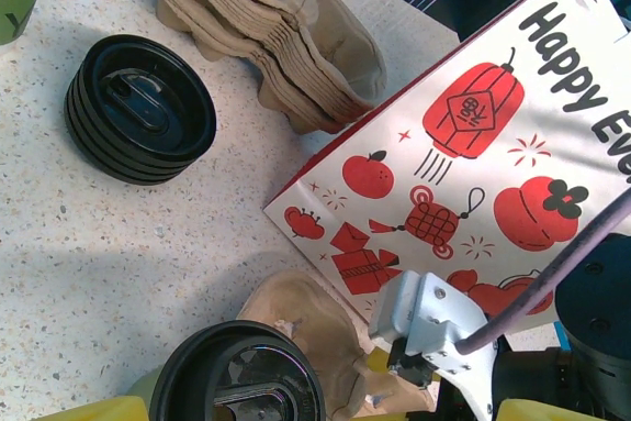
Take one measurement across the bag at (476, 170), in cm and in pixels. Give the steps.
True span ≈ 25.5 cm
Edge pixels: (343, 292), (604, 54)
Span in pixels = √((604 − 343)² + (292 − 54)²) = 353 px
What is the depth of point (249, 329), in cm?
20.8
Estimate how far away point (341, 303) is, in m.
0.408
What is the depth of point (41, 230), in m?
0.263
